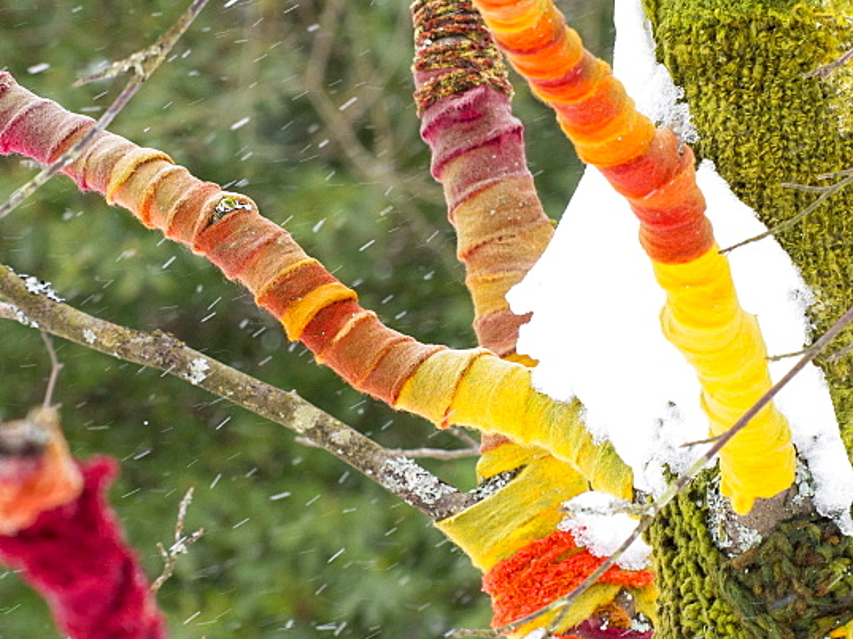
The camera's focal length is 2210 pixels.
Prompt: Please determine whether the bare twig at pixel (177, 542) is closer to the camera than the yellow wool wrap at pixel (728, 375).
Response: no

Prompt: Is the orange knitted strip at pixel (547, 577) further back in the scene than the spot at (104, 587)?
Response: yes

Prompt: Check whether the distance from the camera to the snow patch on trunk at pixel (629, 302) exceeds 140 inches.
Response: no

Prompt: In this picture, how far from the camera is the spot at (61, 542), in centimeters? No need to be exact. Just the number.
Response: 89

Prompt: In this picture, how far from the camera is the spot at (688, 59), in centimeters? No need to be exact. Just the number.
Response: 146

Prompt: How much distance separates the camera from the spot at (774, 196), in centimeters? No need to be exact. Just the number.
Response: 145

